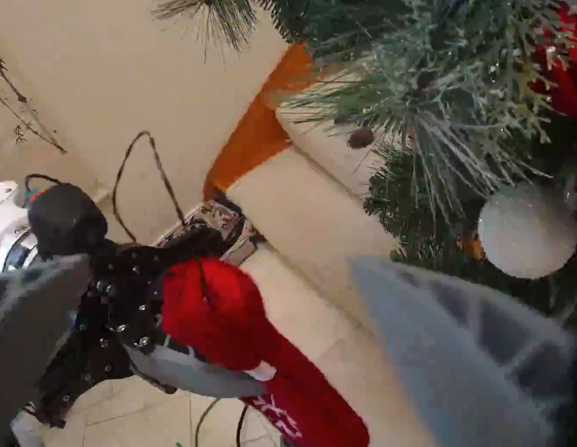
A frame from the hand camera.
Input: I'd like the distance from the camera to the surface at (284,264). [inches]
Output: 63.9 inches.
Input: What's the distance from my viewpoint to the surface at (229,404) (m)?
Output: 1.284 meters.
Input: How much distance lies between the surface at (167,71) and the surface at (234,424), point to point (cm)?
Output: 120.6 centimeters.
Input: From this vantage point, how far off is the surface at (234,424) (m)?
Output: 1.230 meters.
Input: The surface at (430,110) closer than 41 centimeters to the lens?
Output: Yep.
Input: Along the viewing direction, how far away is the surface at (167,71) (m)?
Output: 1.498 meters.
